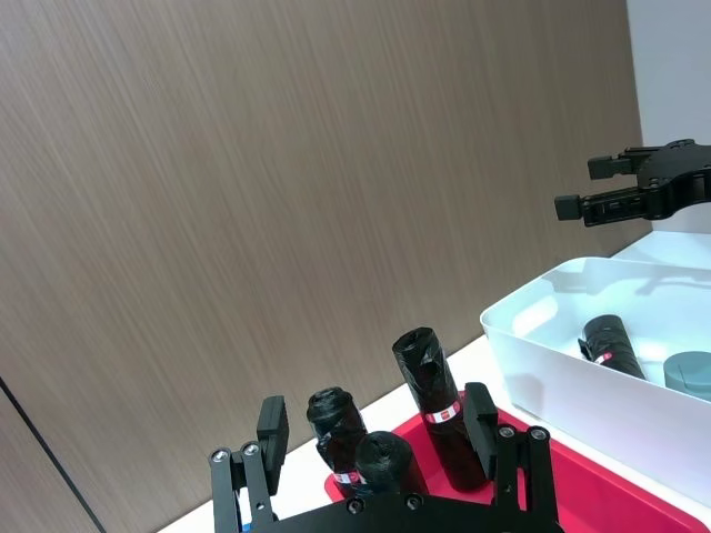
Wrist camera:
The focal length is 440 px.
Query: Quick one: point [567, 151] or point [193, 166], which is farther out from the camera?
Result: point [567, 151]
Query: i need the depth for point [312, 241]
Use centimeters. Just the number.
Result: 55.5
Query: Checking: how far is point [243, 289] from my camera right now? Use centimeters. Just the number.
Result: 52.5
Query: camera to point [287, 215] distance pls
Use centimeters. Just the number.
Result: 53.8
